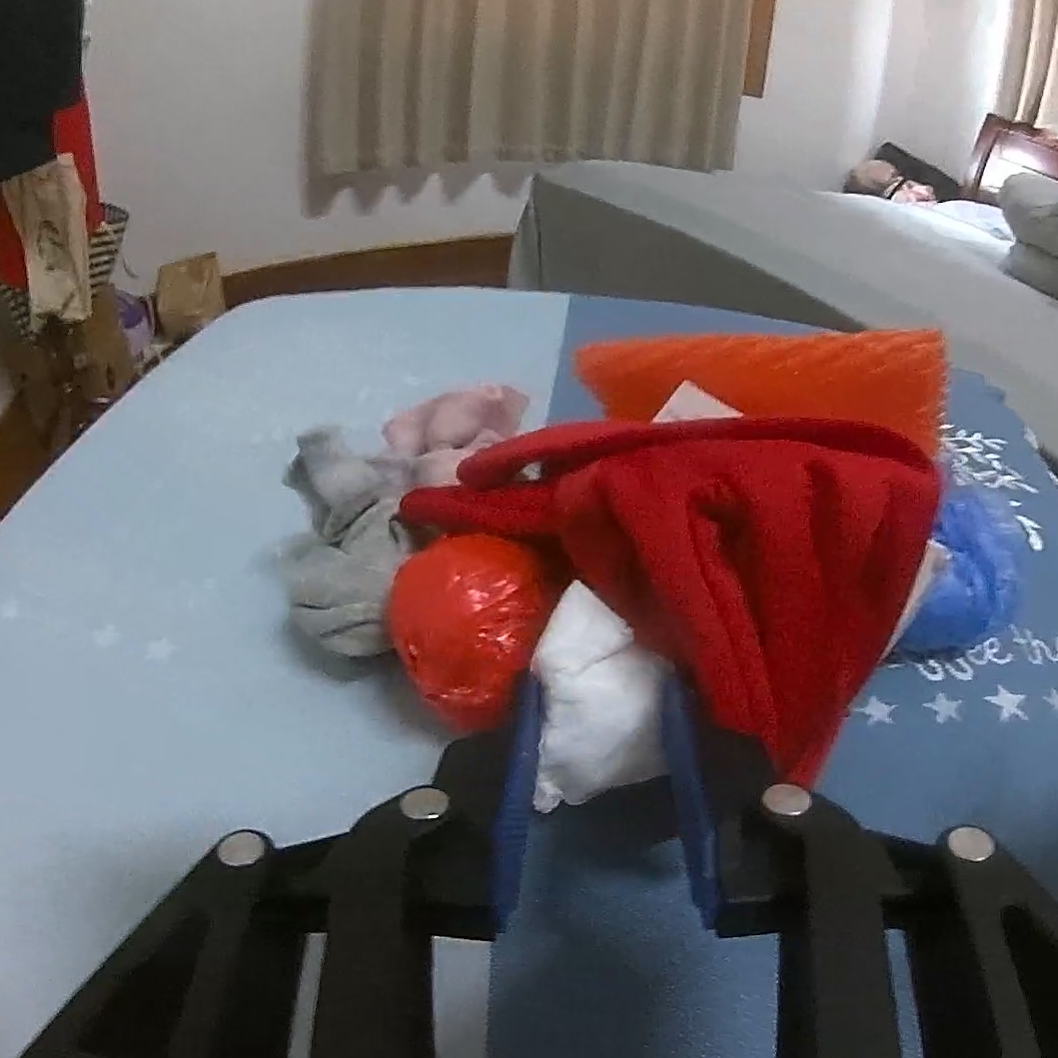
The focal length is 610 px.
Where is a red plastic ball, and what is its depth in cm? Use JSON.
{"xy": [469, 628], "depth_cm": 12.8}
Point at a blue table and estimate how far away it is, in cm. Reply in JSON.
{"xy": [104, 648], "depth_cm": 15.4}
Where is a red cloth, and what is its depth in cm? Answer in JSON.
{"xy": [763, 568], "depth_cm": 11.5}
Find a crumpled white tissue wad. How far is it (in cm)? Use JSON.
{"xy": [593, 708], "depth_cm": 11.6}
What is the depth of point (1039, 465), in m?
0.32
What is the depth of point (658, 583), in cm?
11.5
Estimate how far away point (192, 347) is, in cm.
33.6
